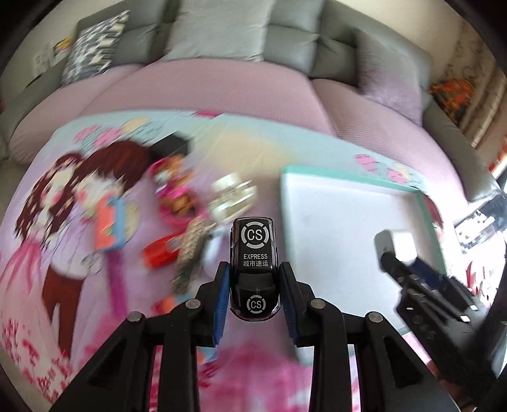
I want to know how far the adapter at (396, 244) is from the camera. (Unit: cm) Looks like 14.3 centimeters.
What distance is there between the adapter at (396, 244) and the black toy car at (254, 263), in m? It's about 0.136 meters.
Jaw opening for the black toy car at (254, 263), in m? Just about 0.027 meters.
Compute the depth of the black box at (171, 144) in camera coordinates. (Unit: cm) It's roughly 24.6 centimeters from the lens.
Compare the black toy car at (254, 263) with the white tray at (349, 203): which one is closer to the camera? Should be the black toy car.
